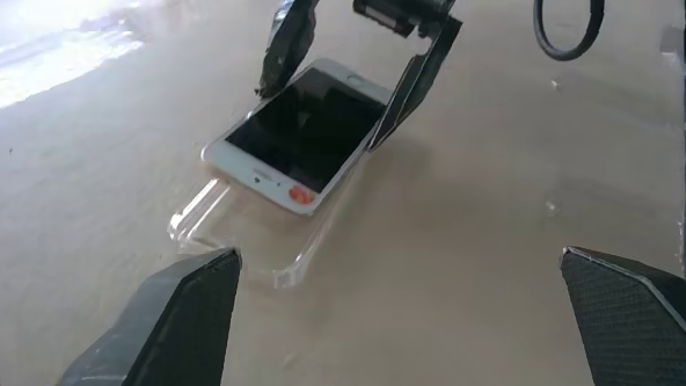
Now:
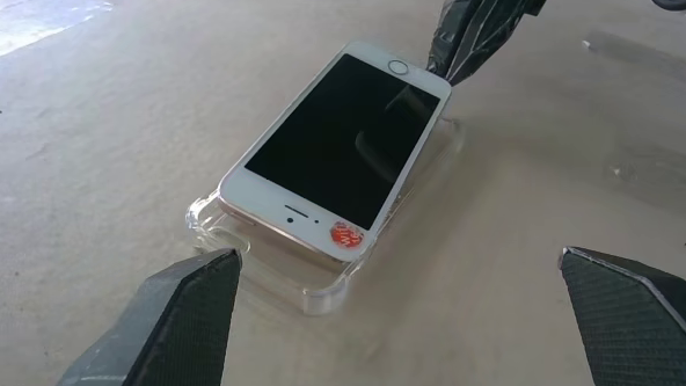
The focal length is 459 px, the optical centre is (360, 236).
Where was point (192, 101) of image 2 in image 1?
[174, 141]
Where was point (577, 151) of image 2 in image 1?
[520, 187]
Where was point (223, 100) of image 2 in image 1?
[201, 140]
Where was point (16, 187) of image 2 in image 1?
[16, 214]
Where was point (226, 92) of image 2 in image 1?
[205, 132]
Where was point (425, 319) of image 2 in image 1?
[344, 335]
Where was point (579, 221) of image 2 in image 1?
[508, 253]
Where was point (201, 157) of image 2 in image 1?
[173, 190]
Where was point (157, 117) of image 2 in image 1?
[141, 155]
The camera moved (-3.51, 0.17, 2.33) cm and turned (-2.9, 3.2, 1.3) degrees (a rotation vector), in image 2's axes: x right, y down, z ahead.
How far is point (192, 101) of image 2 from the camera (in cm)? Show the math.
Match in image 1: (174, 141)
Lens distortion: small
Without the rotation = (174, 141) rotated by (2.9, -3.2, -1.3) degrees = (139, 118)
Shift in x = 139 - 192 = -53 px
Pixels from centre = 139 - 360 = -221 px
Depth = (focal length × move right - pixels from centre × move ahead) / shift = (459 × (-3.51) - (-221) × 2.33) / (-53) = (-1611.09 - (-514.93)) / (-53) = -1096.16 / (-53) = 20.7 cm
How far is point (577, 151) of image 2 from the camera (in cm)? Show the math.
Match in image 1: (520, 187)
Lens distortion: small
Without the rotation = (520, 187) rotated by (2.9, -3.2, -1.3) degrees = (491, 161)
Shift in x = 491 - 577 = -86 px
Pixels from centre = 491 - 360 = 131 px
Depth = (focal length × move right - pixels from centre × move ahead) / shift = (459 × (-3.51) - 131 × 2.33) / (-86) = (-1611.09 - 305.23) / (-86) = -1916.32 / (-86) = 22.3 cm
